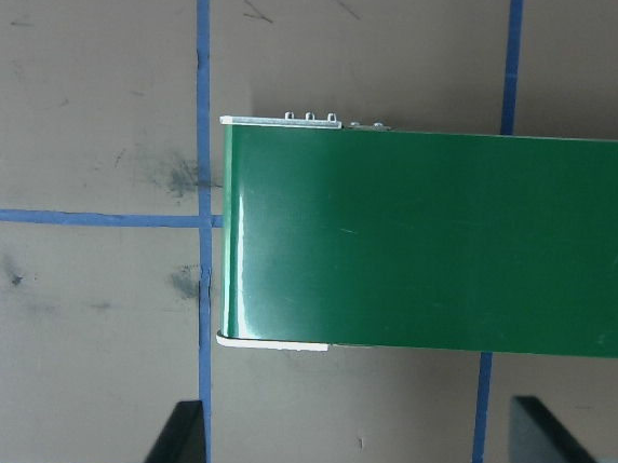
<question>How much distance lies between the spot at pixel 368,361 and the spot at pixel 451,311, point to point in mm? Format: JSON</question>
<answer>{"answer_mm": 111}</answer>
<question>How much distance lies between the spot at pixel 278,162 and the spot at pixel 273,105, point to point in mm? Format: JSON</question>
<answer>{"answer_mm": 84}</answer>
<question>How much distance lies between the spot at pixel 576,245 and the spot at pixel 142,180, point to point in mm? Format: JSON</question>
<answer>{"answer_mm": 333}</answer>
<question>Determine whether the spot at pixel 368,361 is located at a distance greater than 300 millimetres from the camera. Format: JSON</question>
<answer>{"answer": true}</answer>
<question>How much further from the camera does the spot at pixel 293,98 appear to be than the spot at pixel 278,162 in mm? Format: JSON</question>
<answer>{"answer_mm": 62}</answer>
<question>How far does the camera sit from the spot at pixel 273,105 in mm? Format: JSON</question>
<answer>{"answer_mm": 400}</answer>
